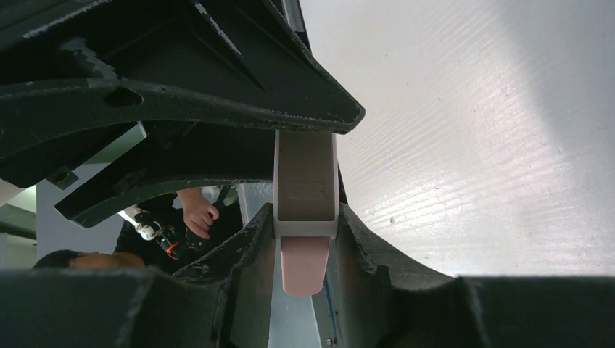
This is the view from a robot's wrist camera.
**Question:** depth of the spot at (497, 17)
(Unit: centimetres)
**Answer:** Approximately 17.2 centimetres.

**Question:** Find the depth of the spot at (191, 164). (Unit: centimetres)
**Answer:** Looks like 14.9 centimetres.

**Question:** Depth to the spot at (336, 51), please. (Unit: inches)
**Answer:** I'd estimate 13.2 inches.

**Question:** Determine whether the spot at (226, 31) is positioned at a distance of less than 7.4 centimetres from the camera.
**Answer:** no

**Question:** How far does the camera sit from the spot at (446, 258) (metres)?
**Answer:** I'd say 0.224 metres.

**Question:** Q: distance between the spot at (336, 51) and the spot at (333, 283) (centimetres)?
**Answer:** I get 27.6 centimetres.

